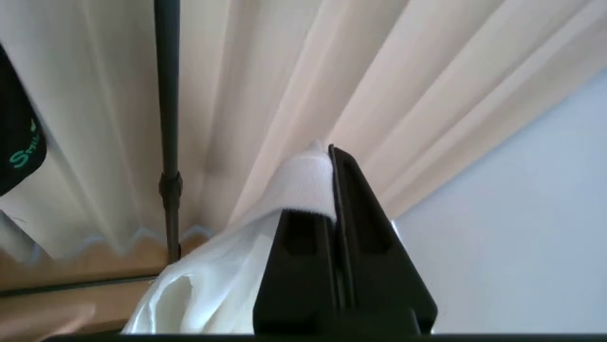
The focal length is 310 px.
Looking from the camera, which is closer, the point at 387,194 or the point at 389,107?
the point at 389,107

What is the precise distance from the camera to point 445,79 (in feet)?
2.24

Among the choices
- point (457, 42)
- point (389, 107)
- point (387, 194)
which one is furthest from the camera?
point (387, 194)

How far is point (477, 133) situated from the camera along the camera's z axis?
935mm

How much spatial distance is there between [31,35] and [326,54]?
1.517 ft

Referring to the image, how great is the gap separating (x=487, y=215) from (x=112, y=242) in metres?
1.28

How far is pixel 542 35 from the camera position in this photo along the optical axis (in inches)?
24.24

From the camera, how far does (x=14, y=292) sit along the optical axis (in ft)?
3.23

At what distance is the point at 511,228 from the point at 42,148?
1237mm

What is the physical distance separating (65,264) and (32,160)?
26.24 inches

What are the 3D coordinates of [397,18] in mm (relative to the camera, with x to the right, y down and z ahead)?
(162, -266, 525)

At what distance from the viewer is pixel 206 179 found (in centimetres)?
97.2

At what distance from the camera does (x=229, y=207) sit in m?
1.04

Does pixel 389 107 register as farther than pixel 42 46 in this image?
Yes

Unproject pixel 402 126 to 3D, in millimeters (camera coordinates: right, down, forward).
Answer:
(265, -126, 821)

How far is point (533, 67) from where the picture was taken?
69.8 cm

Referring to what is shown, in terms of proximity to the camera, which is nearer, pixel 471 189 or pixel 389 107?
pixel 389 107

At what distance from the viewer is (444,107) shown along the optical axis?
2.567 ft

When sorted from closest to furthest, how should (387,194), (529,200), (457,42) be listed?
1. (457,42)
2. (529,200)
3. (387,194)

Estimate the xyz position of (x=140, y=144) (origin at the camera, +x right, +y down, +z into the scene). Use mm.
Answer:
(-383, -70, 729)

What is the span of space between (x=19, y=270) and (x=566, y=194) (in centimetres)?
168.1

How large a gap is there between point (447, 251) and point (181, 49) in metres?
1.14

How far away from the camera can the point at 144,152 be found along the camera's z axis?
2.444ft
